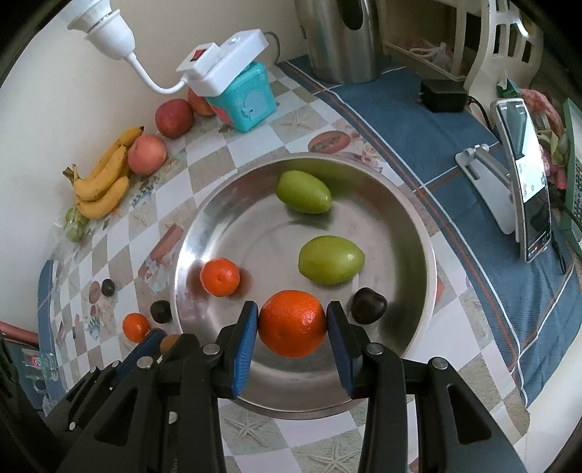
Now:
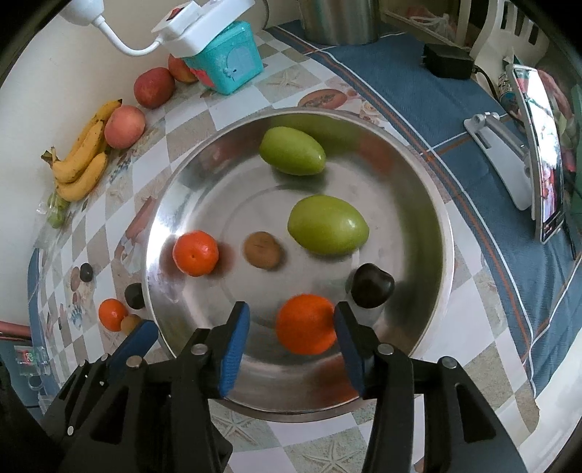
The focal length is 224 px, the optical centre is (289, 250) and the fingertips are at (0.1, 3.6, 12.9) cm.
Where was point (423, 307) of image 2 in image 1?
[410, 323]
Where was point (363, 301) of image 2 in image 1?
[360, 319]
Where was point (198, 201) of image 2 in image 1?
[222, 231]
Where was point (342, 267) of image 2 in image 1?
[344, 292]
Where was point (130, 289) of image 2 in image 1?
[156, 305]
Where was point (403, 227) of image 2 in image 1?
[395, 256]
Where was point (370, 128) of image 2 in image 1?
[368, 172]
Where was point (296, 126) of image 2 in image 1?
[307, 169]
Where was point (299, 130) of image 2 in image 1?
[309, 173]
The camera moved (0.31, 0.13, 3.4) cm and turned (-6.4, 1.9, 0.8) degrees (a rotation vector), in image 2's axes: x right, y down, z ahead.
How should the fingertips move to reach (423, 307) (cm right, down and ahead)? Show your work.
Same point in image 1: (410, 323)
Lens distortion: noticeable, but triangulation still works here
With the camera's turn undone = (410, 323) rotated by (6.4, -1.9, -0.8) degrees = (398, 294)
Shift in x = 398 - 423 = -25 px
Pixels from centre = 398 - 289 = 109 px
Depth = (focal length * move right - pixels from centre * move ahead) / shift = (224 * 0.31 - 109 * 3.4) / (-25) = (69.44 - 370.6) / (-25) = -301.16 / (-25) = 12.0 cm
Right of the camera ≈ 8.5 cm
Down from the camera ≈ 3.7 cm
From the fingertips = (right, down, depth) - fingertips = (8.5, 3.7, 12.0) - (0.1, 3.6, 12.9) = (8.4, 0.1, -0.9) cm
Between the fingers? no
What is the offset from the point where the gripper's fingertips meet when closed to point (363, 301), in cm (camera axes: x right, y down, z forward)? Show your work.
Same point in image 1: (360, 319)
Lens distortion: too large to triangulate
Depth by eye ≈ 13.5 cm
Right of the camera ≈ 4.7 cm
Down from the camera ≈ 3.2 cm
From the fingertips = (right, down, depth) - fingertips = (4.7, 3.2, 13.5) - (0.1, 3.6, 12.9) = (4.6, -0.4, 0.6) cm
Between the fingers? maybe
